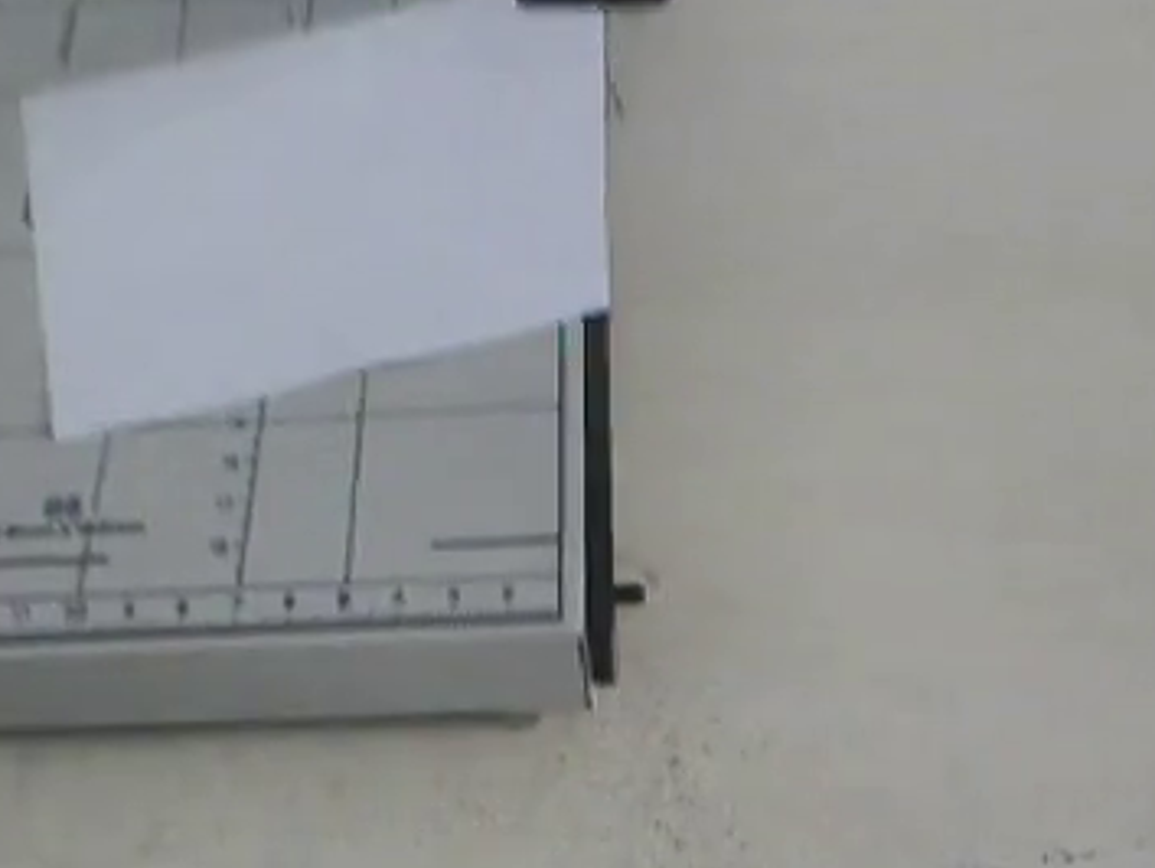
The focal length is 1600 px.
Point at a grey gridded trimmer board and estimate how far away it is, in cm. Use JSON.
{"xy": [357, 546], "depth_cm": 29.8}
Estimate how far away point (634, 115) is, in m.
0.404
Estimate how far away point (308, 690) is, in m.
0.305
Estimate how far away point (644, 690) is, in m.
0.321
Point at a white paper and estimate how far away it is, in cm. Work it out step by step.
Position in the image: (285, 217)
Edge pixels: (39, 273), (604, 138)
Size in the image = sqrt((604 - 39)**2 + (273 - 138)**2) = 581 px
Physical size ~ 12.4 cm
Distance from the camera = focal length * physical size / size in the image = 1600 * 12.4 / 581 = 34.1 cm
